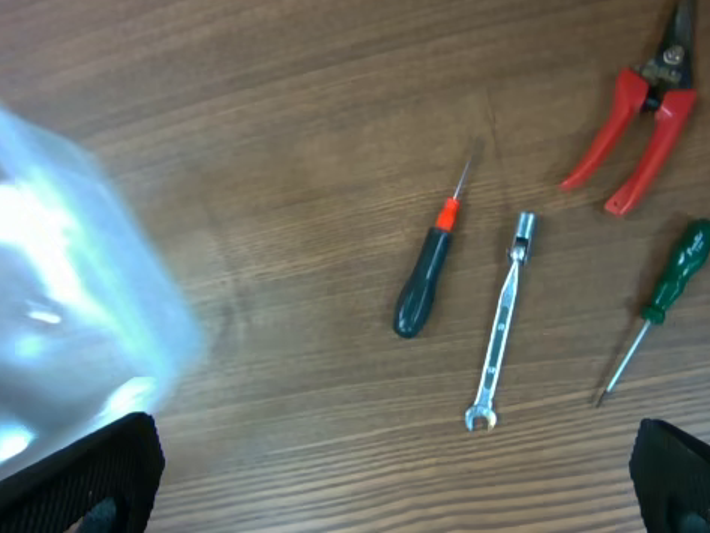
If the wrench at (x=481, y=410) and the green-handled screwdriver at (x=691, y=249) were packed into a tray keeping their left-to-right order from the photo, which end would the green-handled screwdriver at (x=691, y=249) go in, right or left? Answer: right
To tow the green-handled screwdriver at (x=691, y=249) toward the nearer side edge of the picture, do you pull it right? Answer: yes
In normalised coordinates running from -1 at the left edge to +1 at the right edge, is the wrench at (x=481, y=410)'s horizontal coordinate negative or positive? Answer: positive
